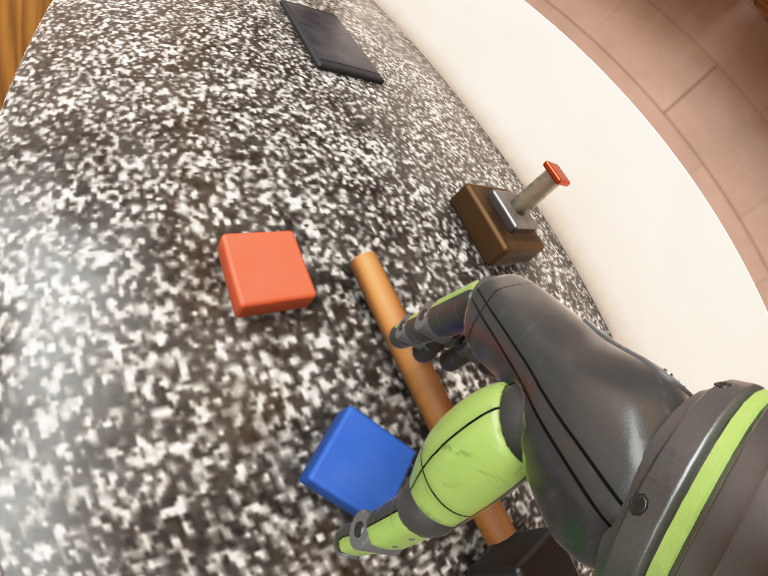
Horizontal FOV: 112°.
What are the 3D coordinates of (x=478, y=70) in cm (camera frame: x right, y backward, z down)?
(16.7, -60.7, -38.4)

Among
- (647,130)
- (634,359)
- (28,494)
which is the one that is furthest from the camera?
(647,130)

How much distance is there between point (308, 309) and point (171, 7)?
441 mm

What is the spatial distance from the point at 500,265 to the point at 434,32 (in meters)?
0.55

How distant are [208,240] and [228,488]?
0.15 meters

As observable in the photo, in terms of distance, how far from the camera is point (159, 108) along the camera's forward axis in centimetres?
27.0

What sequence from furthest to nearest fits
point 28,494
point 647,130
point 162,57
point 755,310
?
point 647,130, point 755,310, point 162,57, point 28,494

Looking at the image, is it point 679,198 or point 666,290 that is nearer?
point 679,198

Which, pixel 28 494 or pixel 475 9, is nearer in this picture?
pixel 28 494

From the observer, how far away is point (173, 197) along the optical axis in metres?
0.24

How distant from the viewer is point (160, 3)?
350 millimetres

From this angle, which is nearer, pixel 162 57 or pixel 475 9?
pixel 162 57

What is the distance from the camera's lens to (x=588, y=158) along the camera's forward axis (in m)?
0.49

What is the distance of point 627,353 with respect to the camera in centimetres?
8.2

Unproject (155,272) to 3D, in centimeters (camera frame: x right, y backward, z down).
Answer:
(-13.7, -20.8, -0.9)

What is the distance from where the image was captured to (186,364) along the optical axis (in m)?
0.19

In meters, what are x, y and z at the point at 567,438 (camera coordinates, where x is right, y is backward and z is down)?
(0.037, -0.070, 0.031)

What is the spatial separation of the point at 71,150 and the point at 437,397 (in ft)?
1.02

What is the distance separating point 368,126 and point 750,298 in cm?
51.9

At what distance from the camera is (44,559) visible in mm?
100

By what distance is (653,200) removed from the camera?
42.8cm

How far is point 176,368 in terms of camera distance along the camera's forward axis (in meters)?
0.19

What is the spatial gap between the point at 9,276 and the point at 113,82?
20.5 cm
